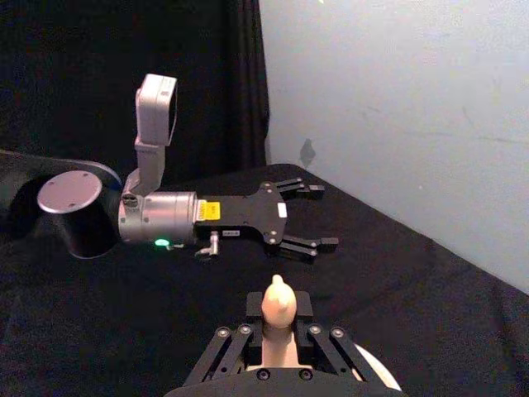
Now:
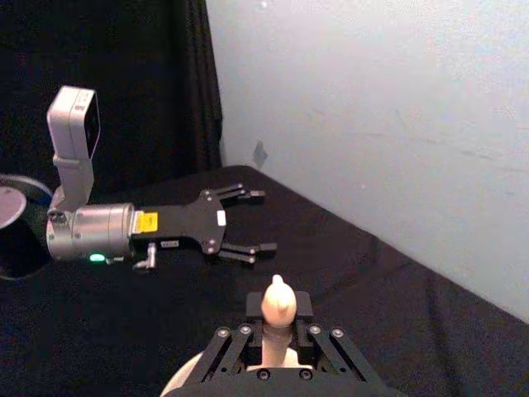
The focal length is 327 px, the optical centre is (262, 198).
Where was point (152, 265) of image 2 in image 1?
[215, 252]
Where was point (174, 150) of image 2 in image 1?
[221, 147]
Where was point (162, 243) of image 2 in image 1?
[224, 232]
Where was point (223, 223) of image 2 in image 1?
[284, 215]
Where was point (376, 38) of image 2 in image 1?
[443, 32]
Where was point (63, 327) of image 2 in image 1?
[123, 308]
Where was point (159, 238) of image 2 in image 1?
[222, 227]
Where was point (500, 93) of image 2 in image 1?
out of view
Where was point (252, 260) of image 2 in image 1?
[313, 253]
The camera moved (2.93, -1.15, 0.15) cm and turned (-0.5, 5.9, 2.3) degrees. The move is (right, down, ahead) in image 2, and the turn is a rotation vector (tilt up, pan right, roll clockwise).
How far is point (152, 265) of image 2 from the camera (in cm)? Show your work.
Same point in image 1: (215, 252)
Lens distortion: small
Corrected for the turn = (215, 252) rotated by (0.5, -5.9, -2.3) degrees = (182, 253)
Parallax in x = 182 - 152 = 30 px
Pixels from centre = 182 - 262 = -80 px
Depth = (focal length * move right - pixels from centre * move ahead) / parallax = (327 * 2.93 - (-80) * 0.15) / 30 = (958.11 - (-12)) / 30 = 970.11 / 30 = 32.3 cm
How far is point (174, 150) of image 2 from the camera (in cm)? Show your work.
Same point in image 1: (221, 147)
Lens distortion: small
Corrected for the turn = (221, 147) rotated by (0.5, -5.9, -2.3) degrees = (184, 145)
Parallax in x = 184 - 174 = 10 px
Pixels from centre = 184 - 262 = -78 px
Depth = (focal length * move right - pixels from centre * move ahead) / parallax = (327 * 2.93 - (-78) * 0.15) / 10 = (958.11 - (-11.7)) / 10 = 969.81 / 10 = 97.0 cm
